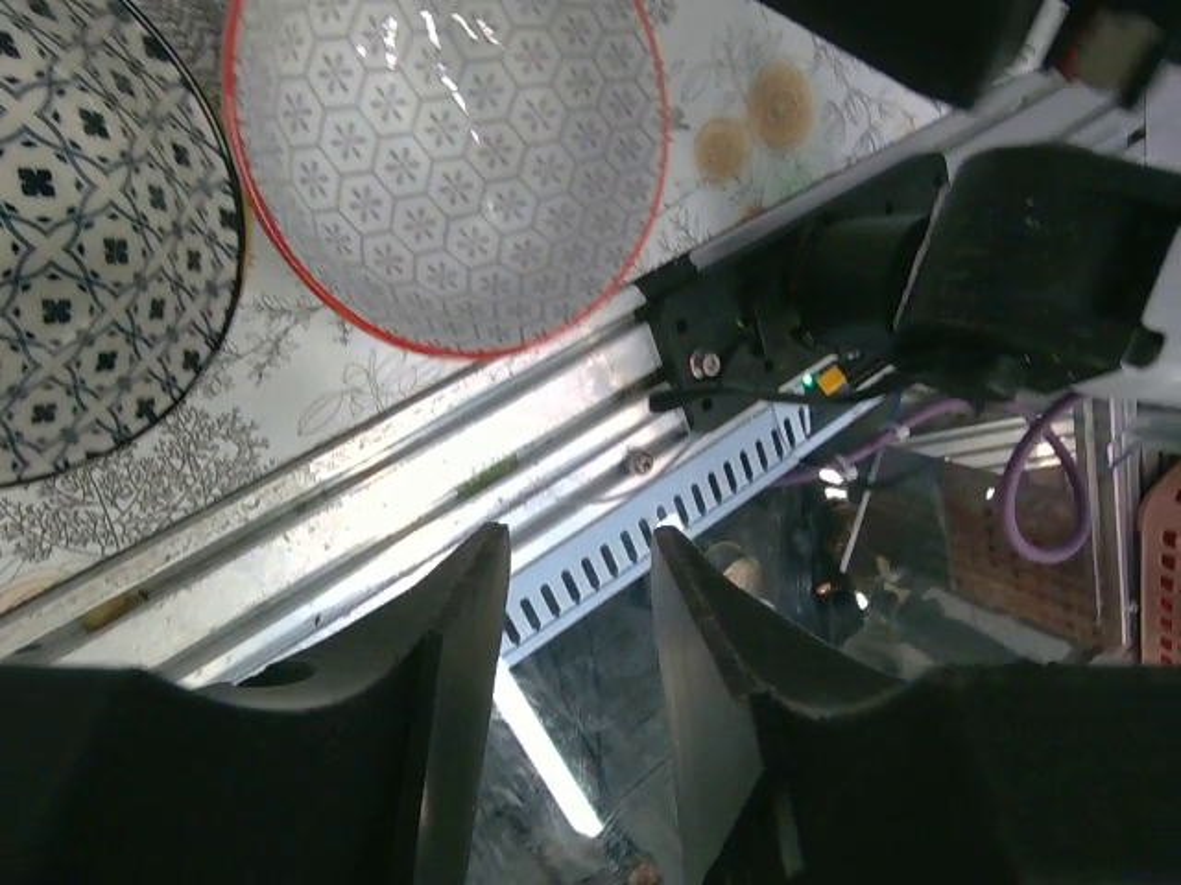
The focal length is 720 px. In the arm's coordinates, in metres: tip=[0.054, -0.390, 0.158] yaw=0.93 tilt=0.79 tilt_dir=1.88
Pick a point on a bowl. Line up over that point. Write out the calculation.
Bowl: at (453, 157)
Where the gripper would land: (382, 415)
Offset right in the picture ≈ 0.016 m
Offset up in the picture ≈ 0.089 m
Picture right, in the arm's axes = (cos(yaw), sin(yaw)) = (cos(0.93), sin(0.93)) = (0.598, 0.802)
Picture up, in the arm's axes = (-sin(yaw), cos(yaw)) = (-0.802, 0.598)
Move = offset right · picture right + offset up · picture up = 0.016 · (0.598, 0.802) + 0.089 · (-0.802, 0.598) = (-0.062, 0.066) m
Goal = tip + move = (0.054, -0.390) + (-0.062, 0.066) = (-0.008, -0.324) m
Distance to move = √((-0.062)² + 0.066²) = 0.091 m
Lined up already (within 0.02 m)? 0.091 ≥ 0.02, so no
